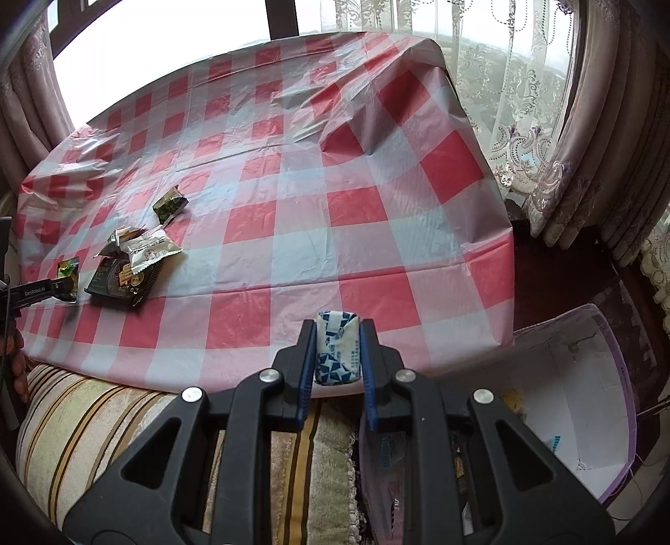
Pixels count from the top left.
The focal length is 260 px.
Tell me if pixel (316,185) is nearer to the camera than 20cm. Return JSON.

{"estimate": false}

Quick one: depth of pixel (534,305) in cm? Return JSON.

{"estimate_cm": 83.2}

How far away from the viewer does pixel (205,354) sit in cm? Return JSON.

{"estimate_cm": 17.5}

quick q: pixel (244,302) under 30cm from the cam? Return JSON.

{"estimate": true}

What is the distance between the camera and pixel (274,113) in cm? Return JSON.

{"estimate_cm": 39.6}

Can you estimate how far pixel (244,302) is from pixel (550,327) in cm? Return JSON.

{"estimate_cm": 31.1}

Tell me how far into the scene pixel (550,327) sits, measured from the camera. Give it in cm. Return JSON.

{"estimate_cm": 20.3}

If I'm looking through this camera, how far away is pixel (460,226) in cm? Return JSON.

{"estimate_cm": 22.1}

